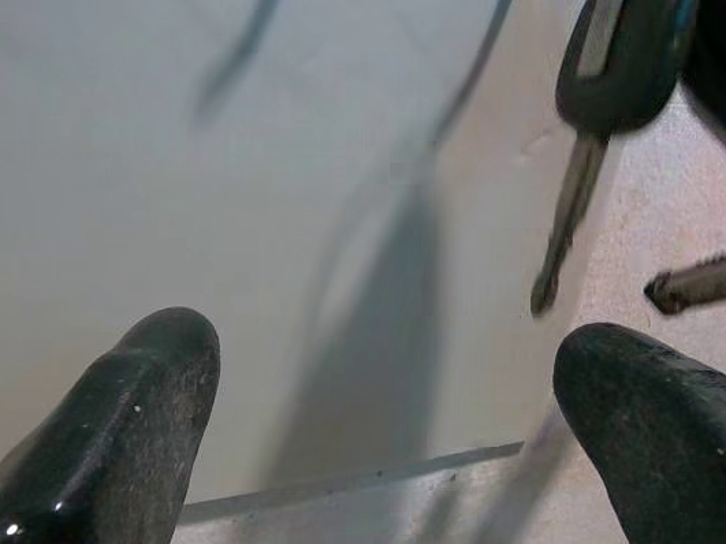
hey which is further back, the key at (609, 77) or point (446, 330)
point (446, 330)
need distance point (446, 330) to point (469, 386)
29 mm
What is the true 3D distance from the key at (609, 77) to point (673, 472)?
100 mm
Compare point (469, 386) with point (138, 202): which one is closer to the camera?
point (138, 202)
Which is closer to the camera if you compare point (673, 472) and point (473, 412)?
point (673, 472)
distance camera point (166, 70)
121 mm
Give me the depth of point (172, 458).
77 mm
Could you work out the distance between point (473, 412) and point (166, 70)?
155 mm
